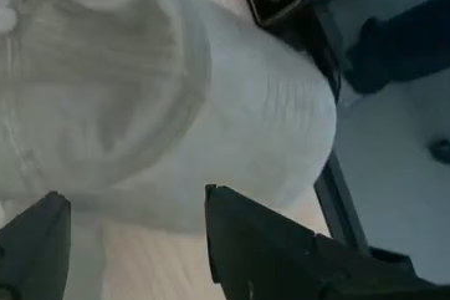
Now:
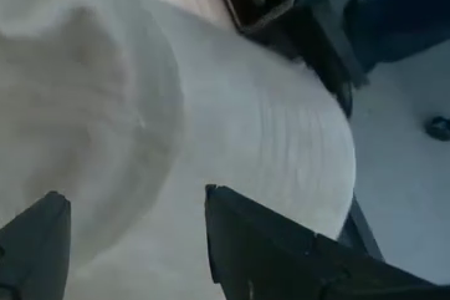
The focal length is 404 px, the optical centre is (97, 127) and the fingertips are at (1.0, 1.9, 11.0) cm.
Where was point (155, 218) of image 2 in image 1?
[185, 146]
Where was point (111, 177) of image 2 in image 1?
[157, 111]
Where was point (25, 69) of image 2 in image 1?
[93, 36]
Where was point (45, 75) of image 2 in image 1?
[108, 41]
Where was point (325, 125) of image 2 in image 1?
[316, 96]
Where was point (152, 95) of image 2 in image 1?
[191, 57]
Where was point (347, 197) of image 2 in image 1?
[326, 149]
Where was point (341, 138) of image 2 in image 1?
[327, 108]
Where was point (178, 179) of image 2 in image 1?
[204, 119]
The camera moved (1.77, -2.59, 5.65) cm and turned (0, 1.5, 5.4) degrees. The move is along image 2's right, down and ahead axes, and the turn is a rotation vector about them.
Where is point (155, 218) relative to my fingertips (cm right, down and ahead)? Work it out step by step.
In image 1: (185, 146)
Lens distortion: small
Without the rotation = (185, 146) rotated by (0, -1.5, -5.4) degrees = (175, 138)
Disparity in y = 138 − 218 = -80 px
Pixels from centre = 138 − 127 = 11 px
Depth = (focal length × move down − pixels from centre × move ahead) / disparity = (404 × (-2.59) − 11 × 5.65) / (-80) = (-1046.36 − 62.15) / (-80) = -1108.51 / (-80) = 13.9 cm
Right of the camera = (x − centre x) × depth / focal length = (155 − 97) × 13.9 / 404 = 2.0 cm
Down from the camera = (y − centre y) × depth / focal length = (218 − 127) × 13.9 / 404 = 3.1 cm
Offset = (right, down, depth) − fingertips = (2.0, 3.1, 13.9) − (1.0, 1.9, 11.0) = (1.0, 1.2, 2.9) cm
Between the fingers? no
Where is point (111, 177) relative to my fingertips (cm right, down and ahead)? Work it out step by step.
In image 1: (157, 111)
Lens distortion: small
Without the rotation = (157, 111) rotated by (0, -1.5, -5.4) degrees = (144, 106)
Disparity in y = 106 − 177 = -71 px
Pixels from centre = 106 − 127 = -21 px
Depth = (focal length × move down − pixels from centre × move ahead) / disparity = (404 × (-2.59) − (-21) × 5.65) / (-71) = (-1046.36 − (-118.65)) / (-71) = -927.71 / (-71) = 13.1 cm
Right of the camera = (x − centre x) × depth / focal length = (111 − 97) × 13.1 / 404 = 0.5 cm
Down from the camera = (y − centre y) × depth / focal length = (177 − 127) × 13.1 / 404 = 1.6 cm
Offset = (right, down, depth) − fingertips = (0.5, 1.6, 13.1) − (1.0, 1.9, 11.0) = (-0.5, -0.3, 2.1) cm
Between the fingers? no
